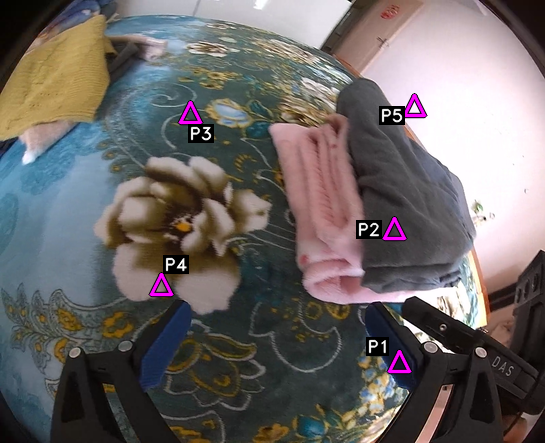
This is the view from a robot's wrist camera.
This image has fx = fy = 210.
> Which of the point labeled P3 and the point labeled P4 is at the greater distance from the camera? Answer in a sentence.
Comparing the point labeled P4 and the point labeled P3, the more distant object is the point labeled P3.
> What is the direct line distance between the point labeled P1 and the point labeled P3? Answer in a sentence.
From the point labeled P1 to the point labeled P3 it is 13.2 inches.
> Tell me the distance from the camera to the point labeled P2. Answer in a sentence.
From the lens, the point labeled P2 is about 4.9 inches away.
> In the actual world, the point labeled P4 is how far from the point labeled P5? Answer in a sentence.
Measured point to point, the point labeled P4 and the point labeled P5 are 91.2 inches apart.
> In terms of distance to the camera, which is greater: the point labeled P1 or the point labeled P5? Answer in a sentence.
Comparing the point labeled P1 with the point labeled P5, the object at greater depth is the point labeled P5.
